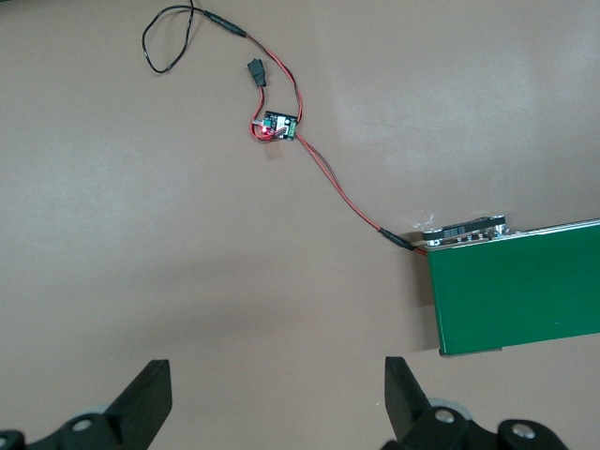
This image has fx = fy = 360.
Depth of the point at [348, 319] from the viewer? No need to be exact. -> 57 centimetres.
What distance is the point at [357, 240] from the camera at? No need to be exact. -> 56 centimetres.
The point at [357, 240] from the point at [310, 401], distance? No need to be exact. -> 28 centimetres.
What distance separates the point at [310, 401] from the camera? No need to be exact. -> 59 centimetres.
Estimate how far from the lens the point at [541, 400] is. No need to be exact. -> 57 centimetres.
From where this photo was taken, how far away is the point at [281, 40]? No need to be exact. -> 53 centimetres.
i need the depth for the point at [284, 148]
No need to be exact. -> 55 centimetres.
